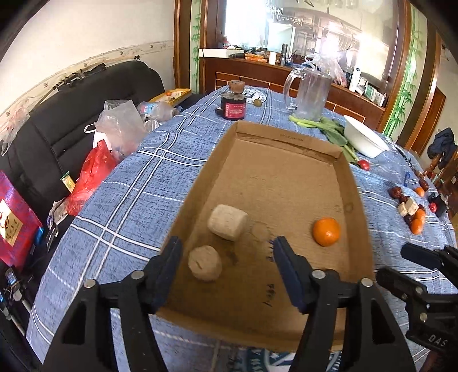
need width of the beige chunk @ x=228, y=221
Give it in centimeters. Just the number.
3.5
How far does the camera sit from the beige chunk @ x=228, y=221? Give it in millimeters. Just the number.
164
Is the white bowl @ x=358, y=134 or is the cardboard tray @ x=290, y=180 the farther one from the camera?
white bowl
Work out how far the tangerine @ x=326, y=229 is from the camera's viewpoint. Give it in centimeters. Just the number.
16.7
